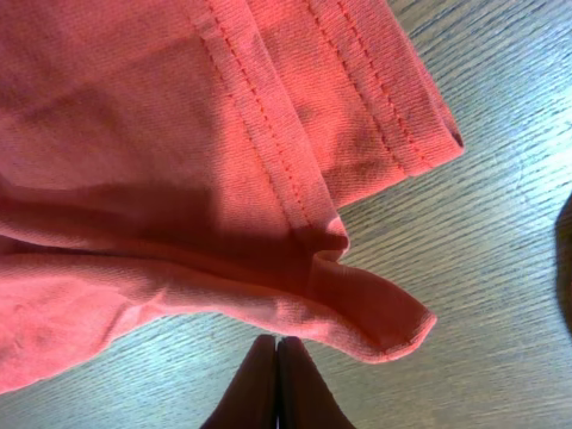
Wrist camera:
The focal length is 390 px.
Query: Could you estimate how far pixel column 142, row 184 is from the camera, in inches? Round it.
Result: 5 in
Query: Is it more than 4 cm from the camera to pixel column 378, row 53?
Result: yep
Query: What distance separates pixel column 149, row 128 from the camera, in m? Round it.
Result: 0.10 m
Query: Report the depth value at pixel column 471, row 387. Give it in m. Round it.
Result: 0.16 m
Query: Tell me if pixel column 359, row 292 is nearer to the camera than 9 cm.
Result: nope
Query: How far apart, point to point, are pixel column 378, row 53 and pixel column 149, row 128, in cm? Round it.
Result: 6 cm
